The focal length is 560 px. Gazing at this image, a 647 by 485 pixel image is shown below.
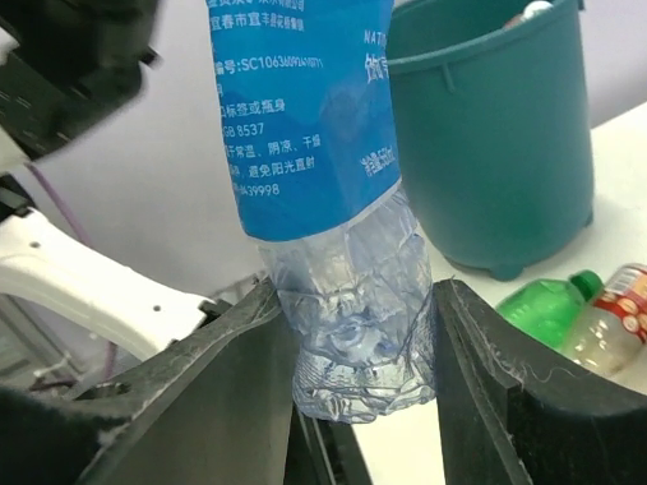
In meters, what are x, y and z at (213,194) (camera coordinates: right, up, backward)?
(-0.140, 0.063, -0.734)

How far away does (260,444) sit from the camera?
99 millimetres

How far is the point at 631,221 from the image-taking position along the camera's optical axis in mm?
588

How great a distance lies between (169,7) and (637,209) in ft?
1.88

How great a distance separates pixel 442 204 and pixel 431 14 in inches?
8.98

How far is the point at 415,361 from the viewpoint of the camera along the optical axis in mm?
120

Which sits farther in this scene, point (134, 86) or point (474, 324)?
point (134, 86)

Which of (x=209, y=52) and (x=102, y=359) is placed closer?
(x=209, y=52)

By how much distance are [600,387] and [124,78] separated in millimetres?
316

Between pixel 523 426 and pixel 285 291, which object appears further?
pixel 285 291

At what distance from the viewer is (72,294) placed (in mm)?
478

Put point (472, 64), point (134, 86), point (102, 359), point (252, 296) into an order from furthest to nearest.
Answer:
point (102, 359) → point (472, 64) → point (134, 86) → point (252, 296)

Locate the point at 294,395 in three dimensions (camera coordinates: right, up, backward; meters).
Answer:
(-0.006, -0.033, -0.123)

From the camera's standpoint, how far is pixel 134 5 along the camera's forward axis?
0.866ft

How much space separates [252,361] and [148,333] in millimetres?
402

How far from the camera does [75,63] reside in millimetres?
301

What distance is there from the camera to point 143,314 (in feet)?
1.55

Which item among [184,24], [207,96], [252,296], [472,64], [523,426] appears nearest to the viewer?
[523,426]

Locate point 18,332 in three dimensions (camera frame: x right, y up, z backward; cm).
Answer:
(-37.7, -11.1, -72.8)

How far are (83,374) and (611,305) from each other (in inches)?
25.78

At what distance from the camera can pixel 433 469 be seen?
0.46 m

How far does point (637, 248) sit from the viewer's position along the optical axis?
554 millimetres

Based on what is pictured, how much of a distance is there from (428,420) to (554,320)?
0.14 metres
